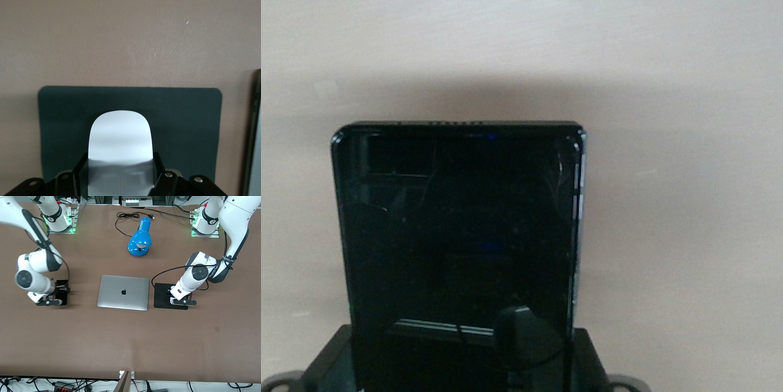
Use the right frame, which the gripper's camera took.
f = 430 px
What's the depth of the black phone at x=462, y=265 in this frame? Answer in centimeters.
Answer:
12.6
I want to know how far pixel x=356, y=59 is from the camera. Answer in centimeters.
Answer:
16.6
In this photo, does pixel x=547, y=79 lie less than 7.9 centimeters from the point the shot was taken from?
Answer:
No
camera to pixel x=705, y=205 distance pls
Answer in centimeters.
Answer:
19.0
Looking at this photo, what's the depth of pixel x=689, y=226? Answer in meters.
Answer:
0.193
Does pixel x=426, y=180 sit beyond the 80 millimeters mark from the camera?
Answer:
Yes
